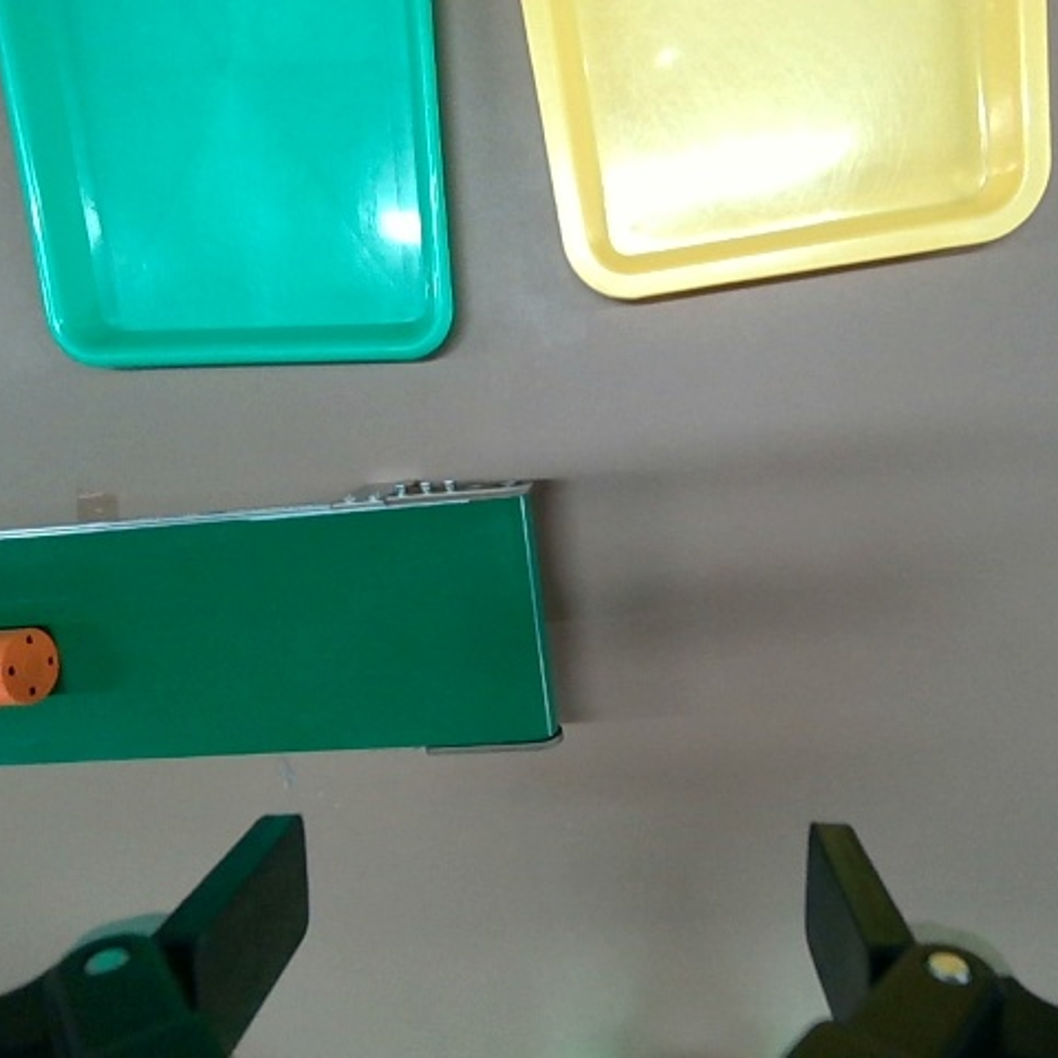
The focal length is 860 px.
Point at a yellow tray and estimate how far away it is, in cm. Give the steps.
Pixel: (735, 142)
Edges: (547, 148), (1048, 148)
Span in pixels = 1048 - 547 = 501 px
Actual span ≈ 26.9 cm
Depth = focal length * actual span / span in pixels = 860 * 26.9 / 501 = 46.2 cm
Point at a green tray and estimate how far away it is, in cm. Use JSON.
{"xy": [366, 622], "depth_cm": 49.8}
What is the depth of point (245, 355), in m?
0.515
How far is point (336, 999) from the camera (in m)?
0.656
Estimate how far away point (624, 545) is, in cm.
54.7
